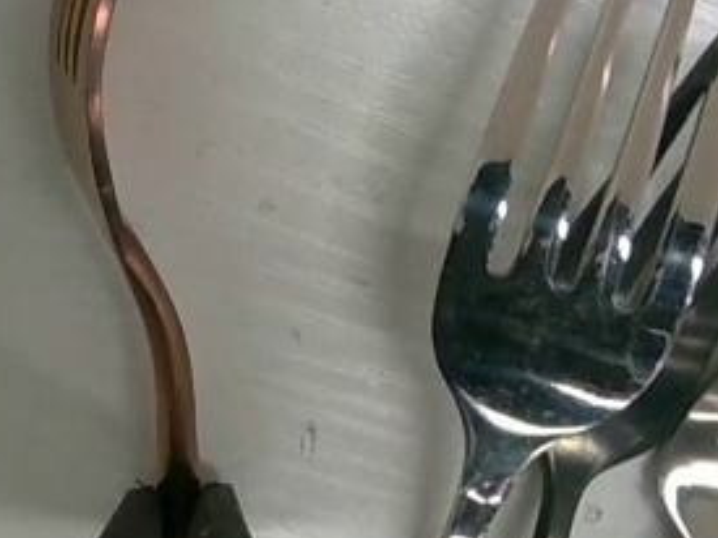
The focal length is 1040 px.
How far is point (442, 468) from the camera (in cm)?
14.7
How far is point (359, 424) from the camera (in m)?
0.145
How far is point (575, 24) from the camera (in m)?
0.121
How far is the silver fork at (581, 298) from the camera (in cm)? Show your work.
True size ~ 2.8 cm
Opposite edges: (448, 254), (674, 330)
Size in the image = sqrt((674 - 448)**2 + (330 - 254)**2) = 238 px
Distance from the camera = focal length * true size / size in the image = 1040 * 2.8 / 238 = 12.2 cm
